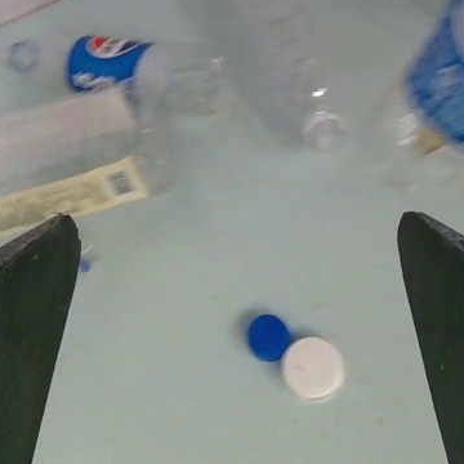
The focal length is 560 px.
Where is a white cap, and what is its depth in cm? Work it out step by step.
Position in the image: (312, 365)
Endpoints: (313, 338), (313, 400)
Size in pixels = 400 − 338 = 62 px
True size ≈ 3.8 cm
Depth = focal length × true size ÷ size in pixels = 560 × 3.8 ÷ 62 = 34.3 cm
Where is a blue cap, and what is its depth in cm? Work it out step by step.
Position in the image: (267, 335)
Endpoints: (269, 315), (269, 361)
Size in pixels = 361 − 315 = 46 px
True size ≈ 3.0 cm
Depth = focal length × true size ÷ size in pixels = 560 × 3.0 ÷ 46 = 36.5 cm
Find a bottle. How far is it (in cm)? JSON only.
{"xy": [277, 75], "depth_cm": 48.5}
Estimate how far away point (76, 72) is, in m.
0.501
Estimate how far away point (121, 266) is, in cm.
43.0
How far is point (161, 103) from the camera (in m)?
0.497
